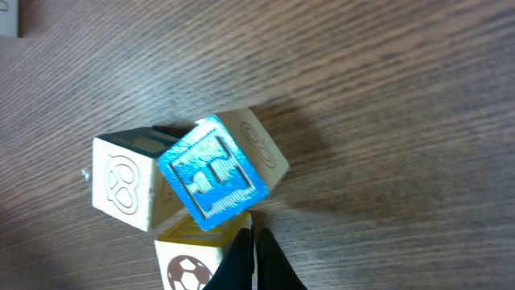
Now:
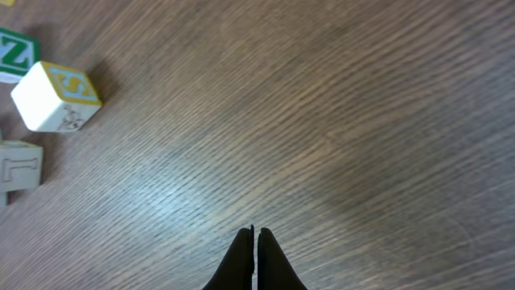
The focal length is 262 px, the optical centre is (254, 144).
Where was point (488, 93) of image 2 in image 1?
out of view
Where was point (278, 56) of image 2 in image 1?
out of view
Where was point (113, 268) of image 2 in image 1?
[309, 55]
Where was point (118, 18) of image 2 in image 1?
out of view
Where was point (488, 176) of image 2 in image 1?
out of view
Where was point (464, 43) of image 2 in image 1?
out of view
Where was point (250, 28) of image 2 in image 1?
out of view
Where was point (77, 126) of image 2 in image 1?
out of view
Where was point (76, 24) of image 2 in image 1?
out of view
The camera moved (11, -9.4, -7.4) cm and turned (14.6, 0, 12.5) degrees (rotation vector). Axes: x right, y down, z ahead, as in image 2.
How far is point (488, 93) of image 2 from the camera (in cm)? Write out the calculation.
In image 1: out of view, so can't triangulate
Depth ≈ 10.7 cm
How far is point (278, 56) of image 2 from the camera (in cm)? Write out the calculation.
In image 1: out of view, so can't triangulate
Depth ≈ 13.5 cm
